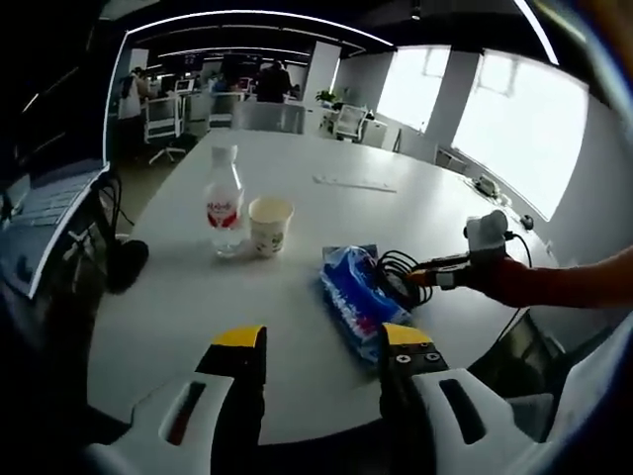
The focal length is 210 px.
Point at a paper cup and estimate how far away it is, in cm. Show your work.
Pixel: (269, 213)
Edges: (271, 197), (271, 256)
Size in pixels = 256 − 197 = 59 px
True size ≈ 9.5 cm
Depth = focal length × true size / size in pixels = 210 × 9.5 / 59 = 33.8 cm
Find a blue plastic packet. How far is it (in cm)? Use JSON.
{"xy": [361, 307], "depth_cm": 26.6}
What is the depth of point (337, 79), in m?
5.335
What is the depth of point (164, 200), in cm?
37.7
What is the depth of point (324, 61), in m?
4.188
